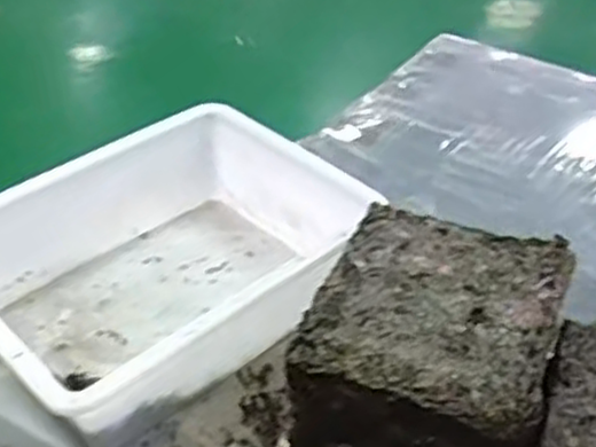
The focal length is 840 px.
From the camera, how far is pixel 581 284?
1000 millimetres

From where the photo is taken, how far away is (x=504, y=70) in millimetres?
1409

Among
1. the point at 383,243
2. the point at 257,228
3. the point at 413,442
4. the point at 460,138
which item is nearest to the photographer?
the point at 413,442

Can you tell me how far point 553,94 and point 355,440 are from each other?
2.944 ft

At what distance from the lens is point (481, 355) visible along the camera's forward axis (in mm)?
606

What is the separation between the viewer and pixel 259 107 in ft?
9.415

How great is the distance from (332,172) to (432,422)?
0.310 metres

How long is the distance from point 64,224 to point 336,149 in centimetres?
46.6

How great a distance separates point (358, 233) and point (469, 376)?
6.78 inches

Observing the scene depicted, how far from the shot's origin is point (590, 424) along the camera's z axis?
1.993 feet

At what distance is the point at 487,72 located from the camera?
139.9 cm

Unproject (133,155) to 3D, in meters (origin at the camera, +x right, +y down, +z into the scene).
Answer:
(-0.175, -0.072, 0.893)

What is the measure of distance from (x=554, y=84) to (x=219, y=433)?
2.999ft

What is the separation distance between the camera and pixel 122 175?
0.894m

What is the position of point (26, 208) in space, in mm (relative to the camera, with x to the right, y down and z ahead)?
(-270, -15, 836)

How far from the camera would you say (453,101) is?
129.8 cm

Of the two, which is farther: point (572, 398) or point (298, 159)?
point (298, 159)

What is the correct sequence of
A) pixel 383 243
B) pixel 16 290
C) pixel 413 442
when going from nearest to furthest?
pixel 413 442, pixel 383 243, pixel 16 290

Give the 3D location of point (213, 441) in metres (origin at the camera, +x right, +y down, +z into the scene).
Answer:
(-0.072, 0.186, 0.707)

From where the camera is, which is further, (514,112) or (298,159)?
(514,112)

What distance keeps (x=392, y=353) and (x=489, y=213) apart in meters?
0.542

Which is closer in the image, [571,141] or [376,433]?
[376,433]

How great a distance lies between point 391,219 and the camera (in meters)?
0.725
